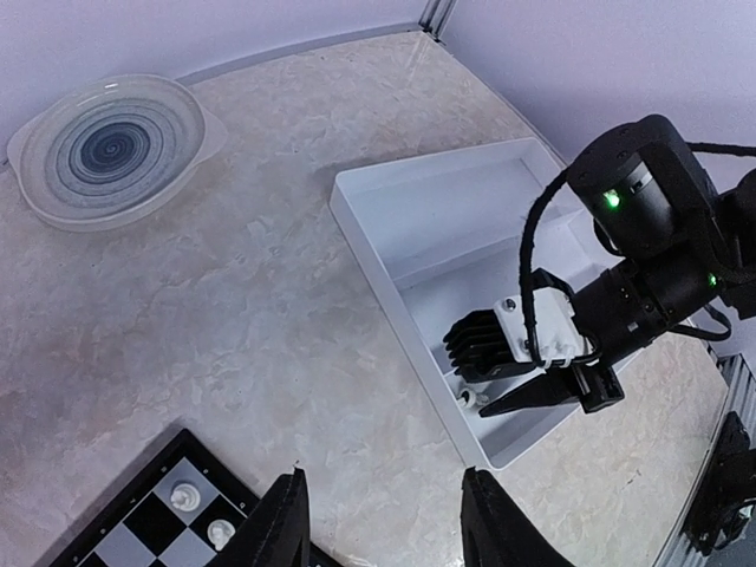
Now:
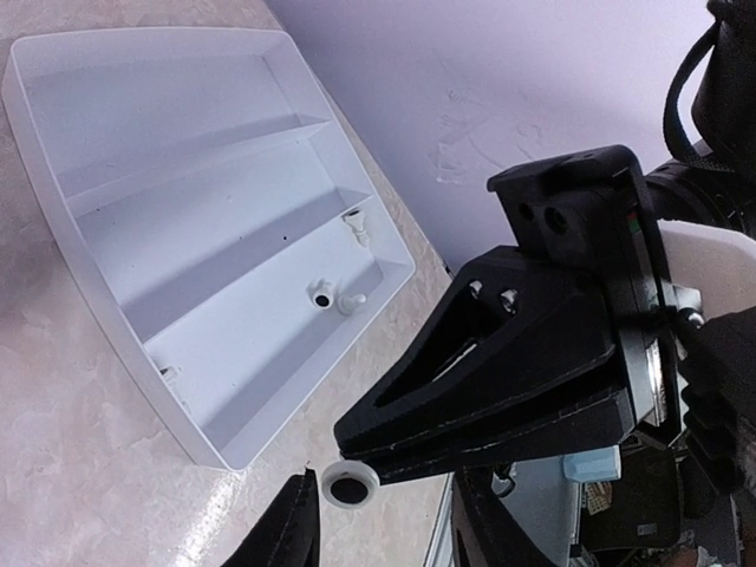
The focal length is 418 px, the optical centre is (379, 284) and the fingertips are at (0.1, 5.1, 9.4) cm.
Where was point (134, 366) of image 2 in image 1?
[434, 393]
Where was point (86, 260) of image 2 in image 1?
[406, 319]
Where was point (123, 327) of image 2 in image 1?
[431, 365]
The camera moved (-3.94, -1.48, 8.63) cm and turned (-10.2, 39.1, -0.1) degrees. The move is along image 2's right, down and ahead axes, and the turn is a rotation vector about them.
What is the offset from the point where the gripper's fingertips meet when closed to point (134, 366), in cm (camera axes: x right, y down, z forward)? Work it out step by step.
Same point in image 1: (434, 393)
Lens distortion: too large to triangulate
Estimated depth ≈ 18.5 cm
Right of the camera ≈ -12.5 cm
Down from the camera ≈ 4.2 cm
From the fingertips = (right, down, depth) - fingertips = (-12.5, 4.2, 18.5) - (0.1, 5.1, 9.4) = (-12.6, -0.9, 9.1) cm
Is that point where the fingertips would close? no
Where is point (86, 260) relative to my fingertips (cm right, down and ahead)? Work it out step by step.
Same point in image 1: (406, 319)
Lens distortion: too large to triangulate
Estimated depth ≈ 16.1 cm
Right of the camera ≈ -13.6 cm
Down from the camera ≈ -1.1 cm
From the fingertips = (right, down, depth) - fingertips = (-13.6, -1.1, 16.1) - (0.1, 5.1, 9.4) = (-13.7, -6.2, 6.7) cm
Is that point where the fingertips would close? no
